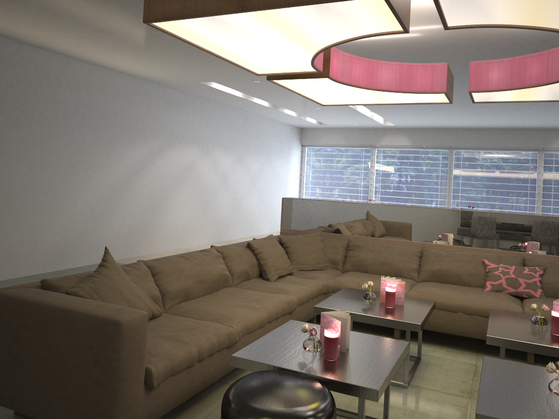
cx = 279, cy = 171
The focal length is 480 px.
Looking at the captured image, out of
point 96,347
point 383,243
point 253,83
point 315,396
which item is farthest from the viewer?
point 253,83

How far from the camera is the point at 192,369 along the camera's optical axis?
7.53ft

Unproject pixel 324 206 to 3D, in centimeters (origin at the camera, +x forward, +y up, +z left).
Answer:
(489, -35, -46)

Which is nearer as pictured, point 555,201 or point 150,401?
point 150,401

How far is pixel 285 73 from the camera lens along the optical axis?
10.4ft

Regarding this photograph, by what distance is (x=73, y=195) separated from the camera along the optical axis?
5781mm

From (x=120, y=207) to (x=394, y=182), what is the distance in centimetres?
671

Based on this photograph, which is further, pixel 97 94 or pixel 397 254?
pixel 97 94

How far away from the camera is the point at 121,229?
21.4ft

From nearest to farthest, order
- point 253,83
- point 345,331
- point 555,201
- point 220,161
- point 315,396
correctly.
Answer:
point 315,396, point 345,331, point 253,83, point 220,161, point 555,201

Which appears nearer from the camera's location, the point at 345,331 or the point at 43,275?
the point at 345,331

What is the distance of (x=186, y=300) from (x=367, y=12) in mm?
2033

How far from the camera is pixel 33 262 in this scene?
5.32 m

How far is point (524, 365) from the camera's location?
7.18ft

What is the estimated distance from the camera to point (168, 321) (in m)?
2.59

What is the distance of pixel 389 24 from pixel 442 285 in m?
2.59

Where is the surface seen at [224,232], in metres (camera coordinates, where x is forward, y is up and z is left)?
(8.93, -1.12, 1.02)

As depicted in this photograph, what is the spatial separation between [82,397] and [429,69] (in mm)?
3027

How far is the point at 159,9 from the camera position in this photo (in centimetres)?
221

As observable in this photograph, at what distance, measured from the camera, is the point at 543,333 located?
8.92ft

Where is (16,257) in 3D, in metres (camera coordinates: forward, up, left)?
(5.14, -0.91, 2.80)

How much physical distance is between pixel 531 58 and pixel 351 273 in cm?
223

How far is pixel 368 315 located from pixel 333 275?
1.33 m
